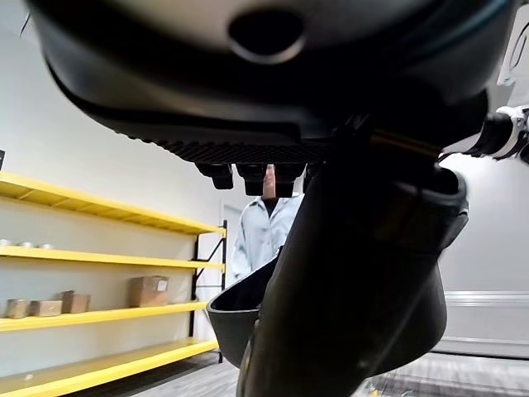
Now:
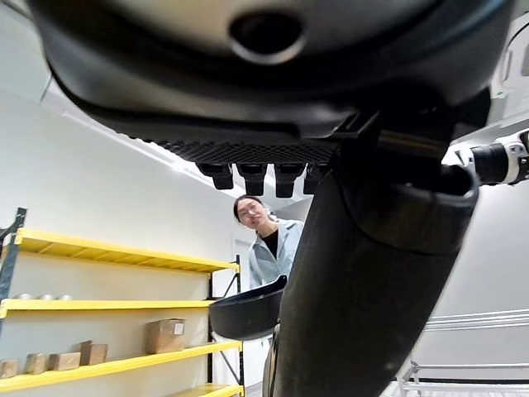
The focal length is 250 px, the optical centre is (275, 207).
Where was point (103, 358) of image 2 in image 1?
[85, 308]
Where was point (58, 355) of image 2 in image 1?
[39, 302]
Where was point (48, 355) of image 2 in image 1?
[29, 301]
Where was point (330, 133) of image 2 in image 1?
on the gripper
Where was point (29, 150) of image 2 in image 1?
[7, 89]
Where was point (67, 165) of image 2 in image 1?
[48, 109]
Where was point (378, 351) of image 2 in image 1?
moved
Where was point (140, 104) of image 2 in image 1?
on the gripper
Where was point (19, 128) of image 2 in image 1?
out of view
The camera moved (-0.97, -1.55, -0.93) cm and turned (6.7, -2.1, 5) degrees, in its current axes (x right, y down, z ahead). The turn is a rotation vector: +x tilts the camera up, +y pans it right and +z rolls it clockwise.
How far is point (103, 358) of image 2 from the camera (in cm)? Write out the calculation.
Match in image 1: (85, 308)
Lens distortion: small
With the camera's turn undone = (85, 308) rotated by (-6.7, 2.1, -5) degrees = (99, 357)
Parallax in x = 99 - 103 = -4 px, too small to triangulate
Depth by eye ≈ 135.5 cm
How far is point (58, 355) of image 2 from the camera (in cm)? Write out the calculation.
Match in image 1: (39, 302)
Lens distortion: small
With the camera's turn undone = (39, 302) rotated by (-6.7, 2.1, -5) degrees = (53, 354)
Parallax in x = 53 - 58 = -5 px, too small to triangulate
Depth by eye ≈ 120.8 cm
